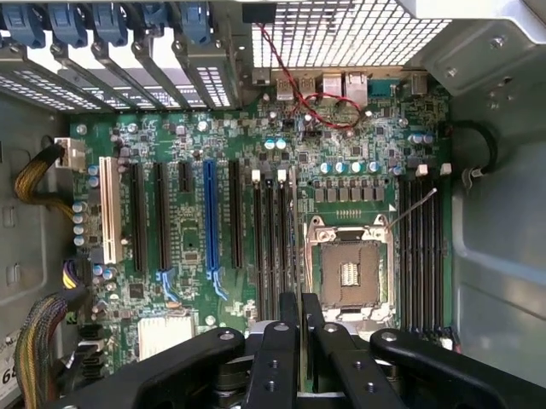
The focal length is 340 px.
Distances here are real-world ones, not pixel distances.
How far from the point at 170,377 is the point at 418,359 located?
0.219 ft

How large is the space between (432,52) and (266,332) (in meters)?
0.211

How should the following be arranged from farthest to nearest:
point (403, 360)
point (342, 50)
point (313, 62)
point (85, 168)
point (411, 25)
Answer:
1. point (85, 168)
2. point (313, 62)
3. point (342, 50)
4. point (411, 25)
5. point (403, 360)

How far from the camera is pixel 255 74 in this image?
251 millimetres

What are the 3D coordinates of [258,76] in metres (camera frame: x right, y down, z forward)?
(-0.010, -0.100, 0.252)

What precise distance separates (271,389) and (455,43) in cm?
21.4

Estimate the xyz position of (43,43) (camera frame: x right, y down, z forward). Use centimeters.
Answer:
(-11.3, -8.2, 16.4)

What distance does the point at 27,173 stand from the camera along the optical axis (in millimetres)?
210

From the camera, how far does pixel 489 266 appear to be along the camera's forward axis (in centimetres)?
24.8

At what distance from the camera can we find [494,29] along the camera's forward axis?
0.165m

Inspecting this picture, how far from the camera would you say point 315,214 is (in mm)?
287

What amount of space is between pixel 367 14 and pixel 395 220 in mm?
159

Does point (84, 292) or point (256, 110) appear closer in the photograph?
point (84, 292)

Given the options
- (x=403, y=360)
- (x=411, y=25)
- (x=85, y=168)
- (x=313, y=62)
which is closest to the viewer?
(x=403, y=360)

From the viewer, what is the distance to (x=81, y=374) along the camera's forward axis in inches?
10.74

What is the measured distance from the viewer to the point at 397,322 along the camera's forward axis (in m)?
0.293

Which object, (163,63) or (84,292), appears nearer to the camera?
(163,63)

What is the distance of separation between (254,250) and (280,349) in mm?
190

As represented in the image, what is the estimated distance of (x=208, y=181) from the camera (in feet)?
0.898

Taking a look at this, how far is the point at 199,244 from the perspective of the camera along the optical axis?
11.22 inches

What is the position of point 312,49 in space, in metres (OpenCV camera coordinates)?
(0.026, -0.101, 0.213)

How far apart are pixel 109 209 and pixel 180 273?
0.254ft

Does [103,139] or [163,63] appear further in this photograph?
[103,139]
